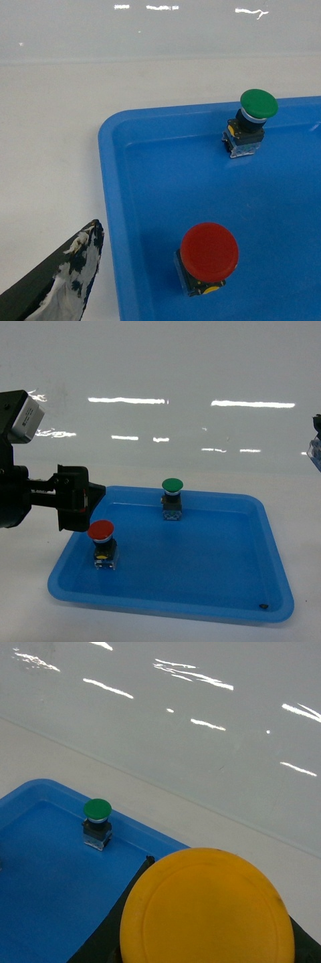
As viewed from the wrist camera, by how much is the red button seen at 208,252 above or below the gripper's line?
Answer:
down: 69mm
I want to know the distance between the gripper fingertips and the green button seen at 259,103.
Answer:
approx. 198mm
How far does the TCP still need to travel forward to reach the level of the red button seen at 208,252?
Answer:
approx. 49mm
